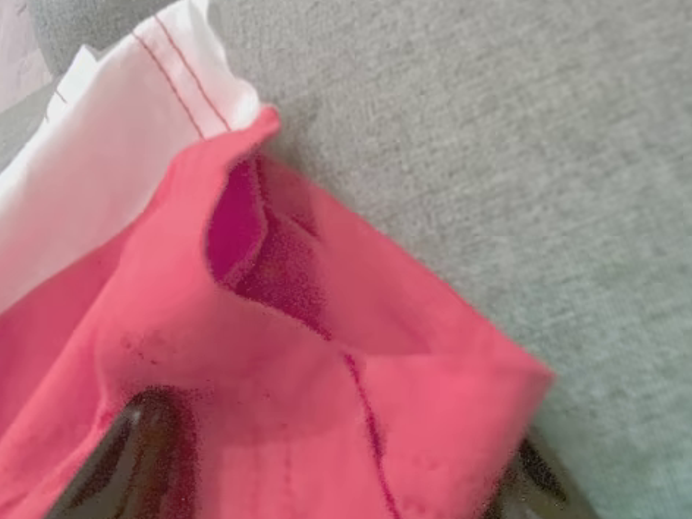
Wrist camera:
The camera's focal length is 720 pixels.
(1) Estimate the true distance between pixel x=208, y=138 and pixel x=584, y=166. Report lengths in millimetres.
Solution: 65 mm
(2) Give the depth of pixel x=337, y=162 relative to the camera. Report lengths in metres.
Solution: 0.138 m
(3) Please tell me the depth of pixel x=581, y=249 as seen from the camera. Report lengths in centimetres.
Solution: 10.5 cm
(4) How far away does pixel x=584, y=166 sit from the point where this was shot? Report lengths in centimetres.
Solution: 11.3 cm
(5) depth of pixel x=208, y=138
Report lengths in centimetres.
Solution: 13.6 cm
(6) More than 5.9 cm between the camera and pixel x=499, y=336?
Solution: yes
